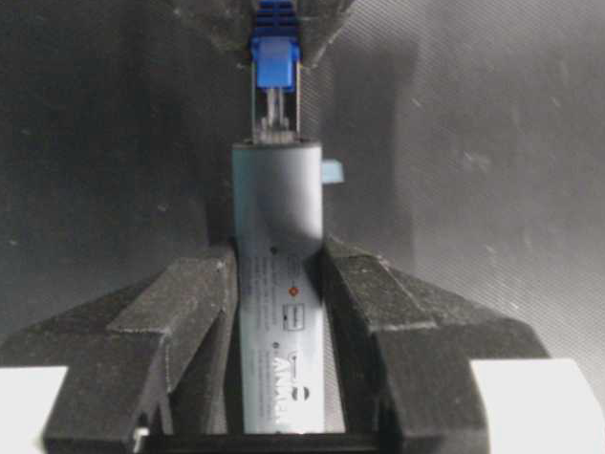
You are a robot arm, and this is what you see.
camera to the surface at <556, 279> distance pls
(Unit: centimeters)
approx. 16.8 centimetres
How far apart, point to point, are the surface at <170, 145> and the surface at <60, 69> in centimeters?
approx. 3.4 centimetres
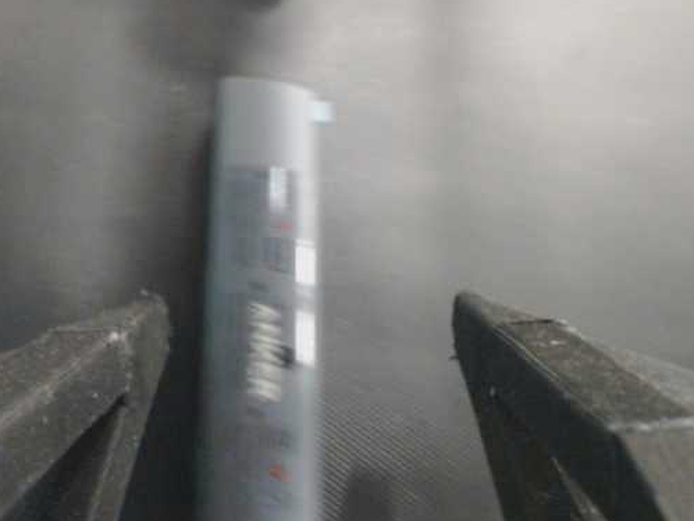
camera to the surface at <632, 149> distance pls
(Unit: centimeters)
approx. 26.7 centimetres
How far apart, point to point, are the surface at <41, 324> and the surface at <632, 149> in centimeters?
approx. 17.5 centimetres
